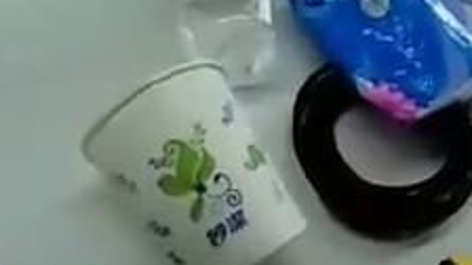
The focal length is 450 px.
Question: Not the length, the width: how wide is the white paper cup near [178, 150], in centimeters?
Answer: 7.8 cm

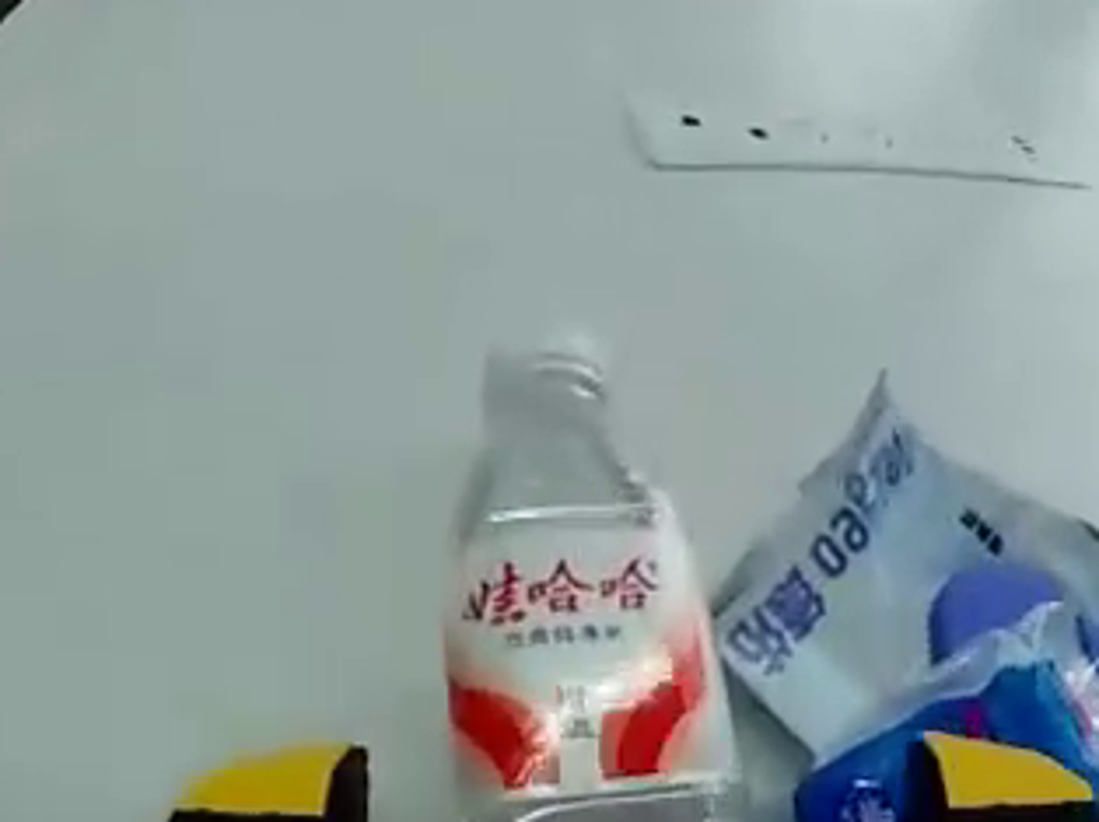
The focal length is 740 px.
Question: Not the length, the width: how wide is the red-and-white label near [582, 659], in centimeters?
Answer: 4.6 cm

